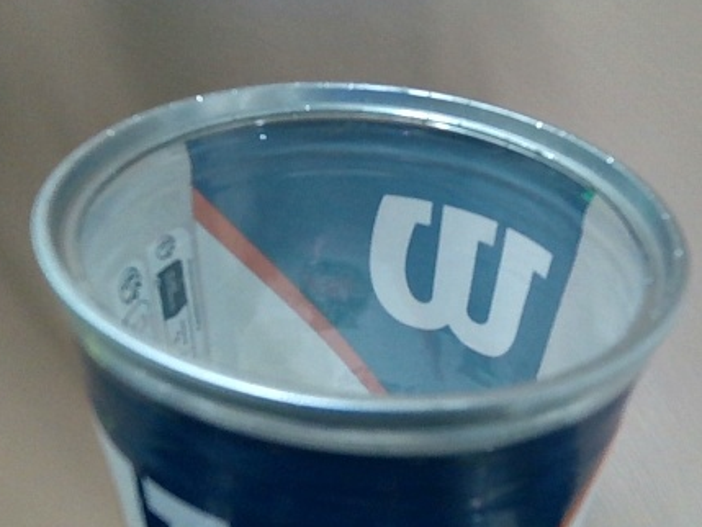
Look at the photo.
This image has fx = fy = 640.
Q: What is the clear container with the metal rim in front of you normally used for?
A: Holding tennis balls
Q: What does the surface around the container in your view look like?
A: A plain, brownish-beige surface
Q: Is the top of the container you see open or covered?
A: It looks open
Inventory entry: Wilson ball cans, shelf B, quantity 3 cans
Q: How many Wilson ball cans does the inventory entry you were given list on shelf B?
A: The entry lists 3 cans on shelf B.
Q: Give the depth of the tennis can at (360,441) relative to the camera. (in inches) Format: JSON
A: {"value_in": 3.2}
